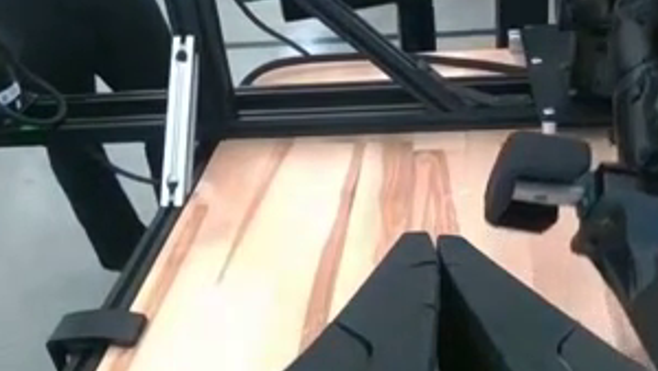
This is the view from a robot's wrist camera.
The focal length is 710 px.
Compared with point (36, 227), is point (141, 139) farther from the camera? Reply YES or NO.
NO
Tell me the distance between the camera and point (505, 88). Use centimeters.
66.0 cm from the camera.
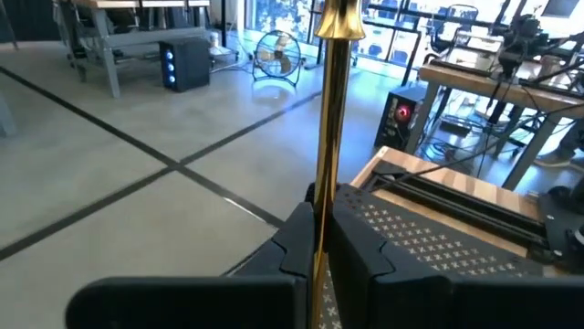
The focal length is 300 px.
Compared with point (383, 201), is point (59, 184) farther from the camera? Reply YES or NO.
YES
Tell me the distance between the camera and point (379, 128). Use centimeters.
247.2 cm from the camera.
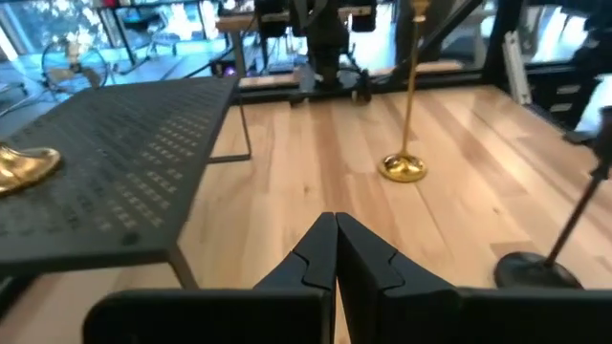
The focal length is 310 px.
Compared with point (333, 85), is point (109, 151) farther from the camera? Reply YES or NO.
NO
Tell me the distance between the camera and point (223, 262). Use centimeters.
33.9 cm from the camera.
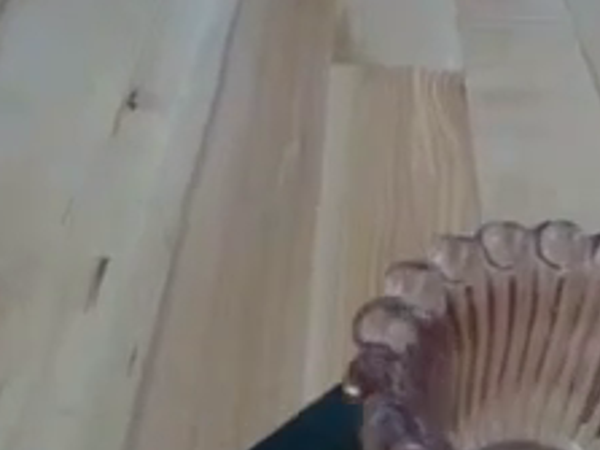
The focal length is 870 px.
Compared with point (340, 9), is point (396, 254) farther from the camera? Reply YES or NO.
NO
Tell me the distance between the camera and point (200, 416). Use centimeters.
18.4 cm from the camera.
